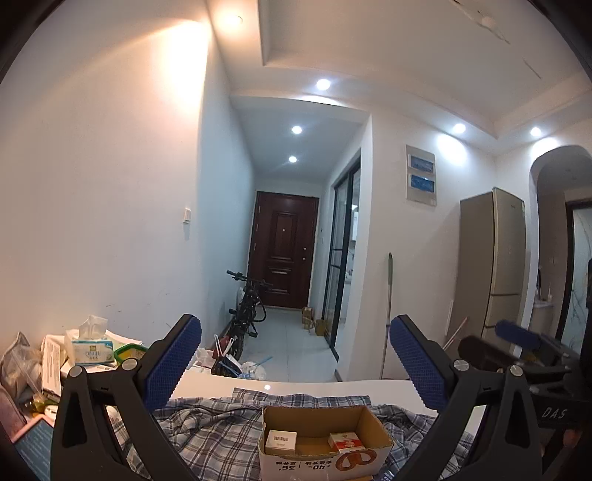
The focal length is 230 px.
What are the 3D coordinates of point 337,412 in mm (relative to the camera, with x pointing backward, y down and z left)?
(-363, 323, -83)

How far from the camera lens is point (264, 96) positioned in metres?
1.630

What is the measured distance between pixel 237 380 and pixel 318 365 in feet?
6.038

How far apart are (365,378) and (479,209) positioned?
1719mm

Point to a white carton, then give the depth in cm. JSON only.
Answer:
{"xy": [281, 441], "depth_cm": 29.6}

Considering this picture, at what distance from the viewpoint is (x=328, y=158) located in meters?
3.016

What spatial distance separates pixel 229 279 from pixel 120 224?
7.254 ft

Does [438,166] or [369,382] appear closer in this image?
[369,382]

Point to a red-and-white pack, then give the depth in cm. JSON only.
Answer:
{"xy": [345, 441], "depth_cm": 32.0}

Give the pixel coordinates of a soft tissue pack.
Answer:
(90, 346)

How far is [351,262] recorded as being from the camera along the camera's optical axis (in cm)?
257.3

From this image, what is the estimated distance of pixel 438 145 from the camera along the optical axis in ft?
5.595

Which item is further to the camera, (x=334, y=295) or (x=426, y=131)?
(x=334, y=295)

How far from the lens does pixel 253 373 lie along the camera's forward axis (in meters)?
1.527

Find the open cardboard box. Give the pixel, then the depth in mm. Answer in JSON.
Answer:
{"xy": [322, 440], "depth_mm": 348}

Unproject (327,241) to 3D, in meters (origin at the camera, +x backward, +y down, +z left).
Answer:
(-3.571, -0.127, -0.500)

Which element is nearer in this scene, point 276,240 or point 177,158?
point 177,158

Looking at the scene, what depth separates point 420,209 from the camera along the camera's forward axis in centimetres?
168.0

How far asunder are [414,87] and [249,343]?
3117mm

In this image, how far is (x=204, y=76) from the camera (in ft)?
3.446

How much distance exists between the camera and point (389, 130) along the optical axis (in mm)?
1675
